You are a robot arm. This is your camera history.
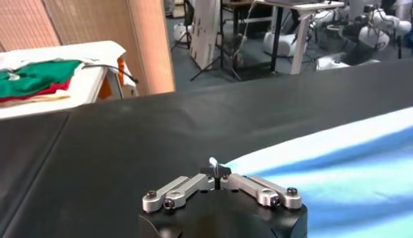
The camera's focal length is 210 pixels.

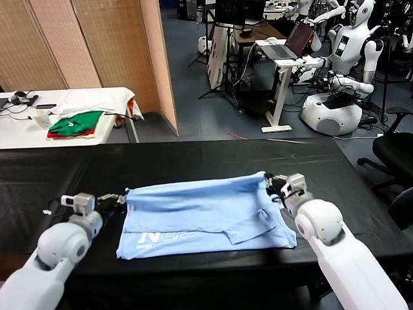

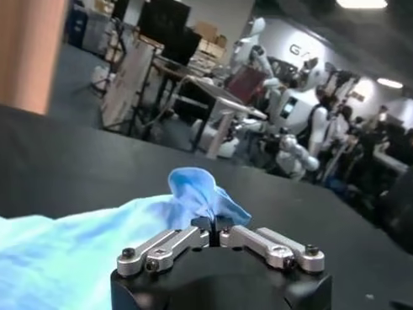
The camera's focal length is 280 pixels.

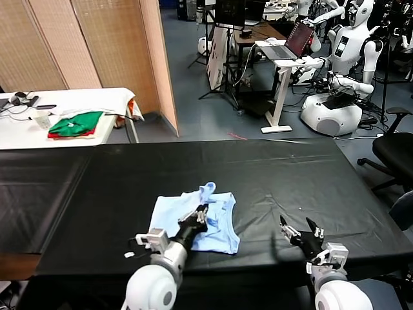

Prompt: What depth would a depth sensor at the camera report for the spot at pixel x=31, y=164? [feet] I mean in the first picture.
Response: about 1.1 feet

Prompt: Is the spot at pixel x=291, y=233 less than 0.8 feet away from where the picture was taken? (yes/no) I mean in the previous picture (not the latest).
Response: no

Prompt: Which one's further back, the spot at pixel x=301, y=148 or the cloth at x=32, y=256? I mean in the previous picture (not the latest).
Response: the spot at pixel x=301, y=148

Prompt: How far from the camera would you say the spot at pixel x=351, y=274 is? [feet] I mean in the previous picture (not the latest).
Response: about 1.6 feet

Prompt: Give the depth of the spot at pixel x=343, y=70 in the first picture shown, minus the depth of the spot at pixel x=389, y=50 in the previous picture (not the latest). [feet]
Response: -16.7 feet

